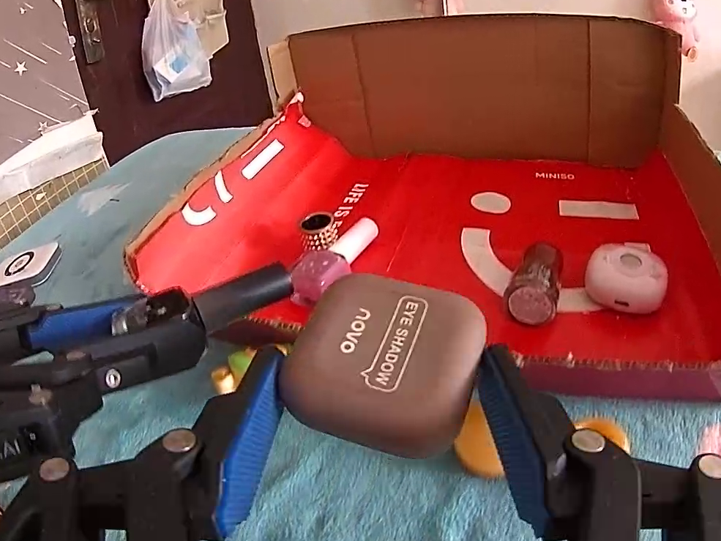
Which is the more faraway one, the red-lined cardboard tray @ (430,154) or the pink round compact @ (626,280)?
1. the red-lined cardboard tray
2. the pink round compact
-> 1.
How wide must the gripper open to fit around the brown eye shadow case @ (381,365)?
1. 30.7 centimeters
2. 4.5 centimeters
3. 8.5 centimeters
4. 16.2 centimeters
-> 2.
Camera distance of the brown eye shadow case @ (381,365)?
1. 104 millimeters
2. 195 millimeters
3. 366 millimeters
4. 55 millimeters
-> 1.
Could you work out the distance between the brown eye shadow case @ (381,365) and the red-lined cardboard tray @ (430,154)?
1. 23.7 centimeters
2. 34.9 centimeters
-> 2.
